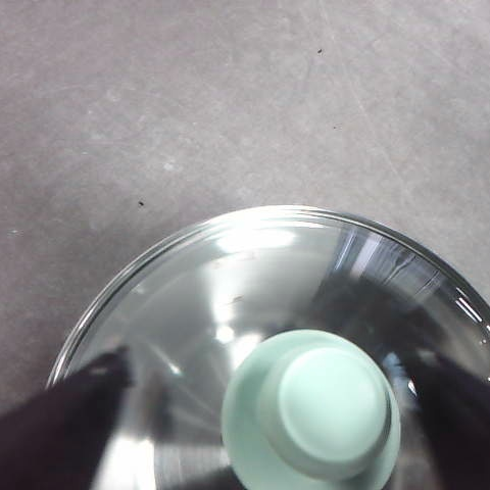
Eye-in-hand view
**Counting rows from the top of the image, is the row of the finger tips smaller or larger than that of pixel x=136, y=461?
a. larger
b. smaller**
b

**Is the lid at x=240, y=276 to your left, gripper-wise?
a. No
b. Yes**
b

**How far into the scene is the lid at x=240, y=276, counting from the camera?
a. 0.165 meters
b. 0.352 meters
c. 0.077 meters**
a

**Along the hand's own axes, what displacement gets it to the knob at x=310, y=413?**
0.009 meters to the right, 0.004 meters down and 0.017 meters back

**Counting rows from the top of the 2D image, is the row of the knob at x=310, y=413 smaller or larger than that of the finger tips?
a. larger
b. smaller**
a

